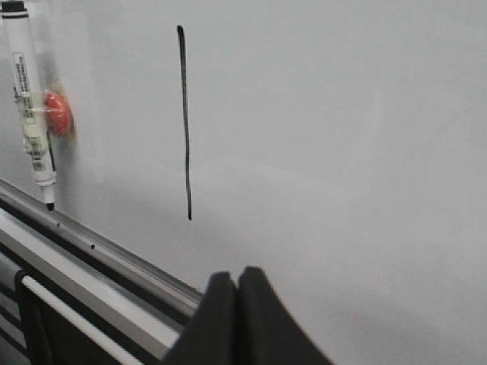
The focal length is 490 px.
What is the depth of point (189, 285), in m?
0.30
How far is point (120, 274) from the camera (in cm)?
33.8
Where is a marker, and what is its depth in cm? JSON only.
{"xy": [14, 13], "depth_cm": 28.2}
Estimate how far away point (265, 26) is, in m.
0.20
